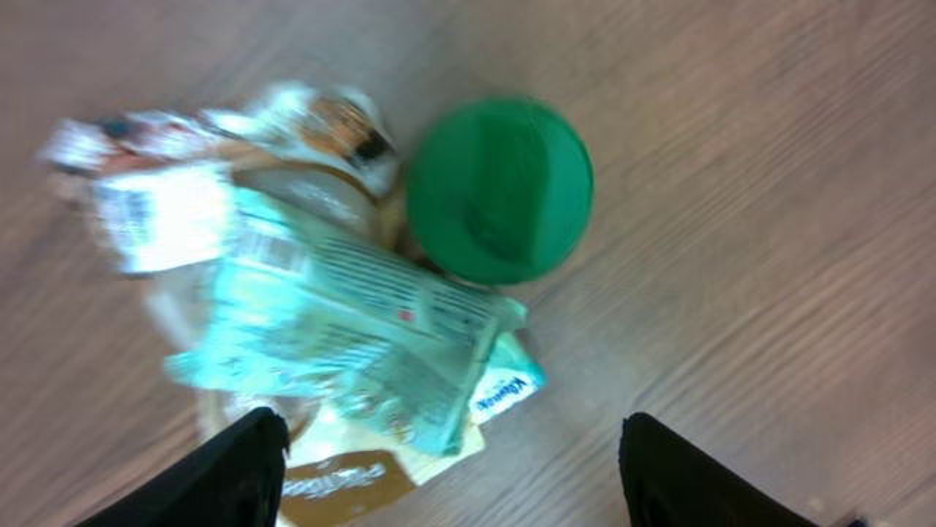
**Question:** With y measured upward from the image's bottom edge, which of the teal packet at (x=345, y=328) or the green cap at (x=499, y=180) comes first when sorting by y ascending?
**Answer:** the teal packet

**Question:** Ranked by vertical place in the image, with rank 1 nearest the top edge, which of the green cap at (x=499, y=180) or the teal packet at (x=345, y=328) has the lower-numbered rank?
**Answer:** the green cap

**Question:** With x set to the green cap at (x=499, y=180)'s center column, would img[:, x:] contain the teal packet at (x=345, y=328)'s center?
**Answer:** no

